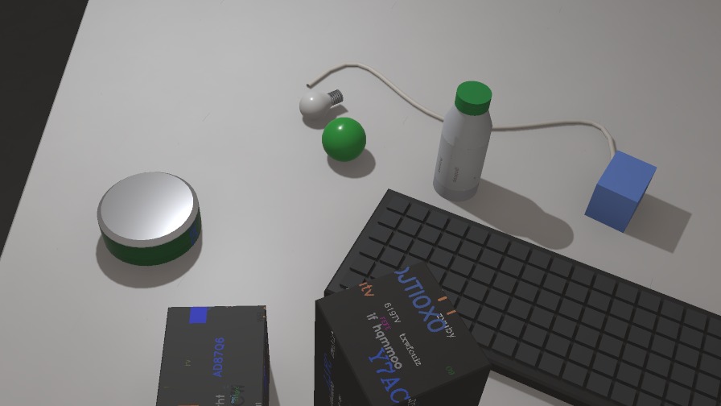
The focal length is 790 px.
Comparing the bulb seen at (x=319, y=104) with the spot at pixel (x=208, y=313), the nearer to the camera is the spot at pixel (x=208, y=313).
The segment joining the bulb seen at (x=319, y=104) and the bottle seen at (x=463, y=142) has a length of 170 mm.
The distance from the camera to the spot at pixel (x=200, y=371) comes out to 521 mm.
The range from the camera to the can seen at (x=150, y=218) is 663 mm.
